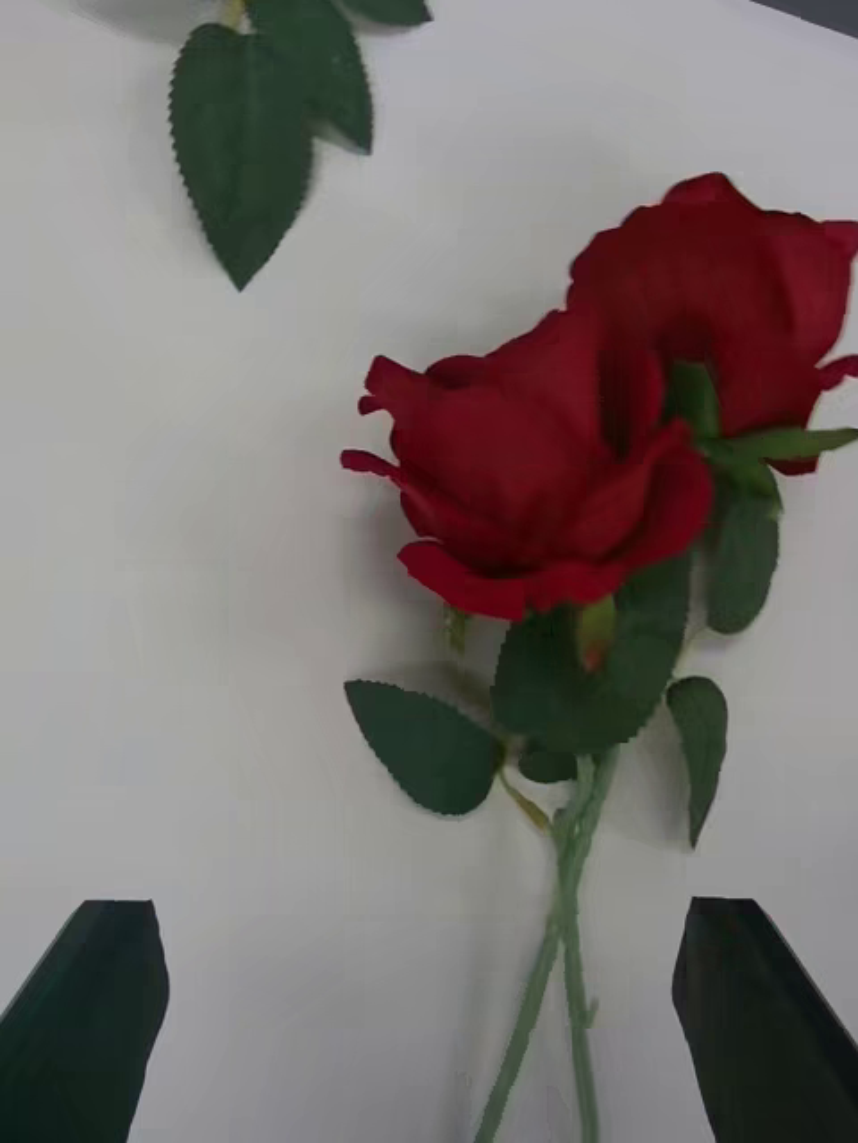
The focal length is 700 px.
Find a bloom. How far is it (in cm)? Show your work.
Location: (537, 470)
Endpoints: (476, 358), (587, 602)
Apparent size = √((587 − 476)² + (602 − 358)²) = 268 px
Real size ≈ 6.0 cm
Depth = focal length × real size / apparent size = 700 × 6.0 / 268 = 15.7 cm
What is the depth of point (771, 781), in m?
0.239
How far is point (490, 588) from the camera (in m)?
0.160
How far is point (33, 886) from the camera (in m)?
0.202
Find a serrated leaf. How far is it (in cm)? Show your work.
Location: (437, 756)
Endpoints: (347, 695), (487, 791)
Apparent size = √((487 − 347)² + (791 − 695)²) = 170 px
Real size ≈ 5.3 cm
Depth = focal length × real size / apparent size = 700 × 5.3 / 170 = 21.8 cm
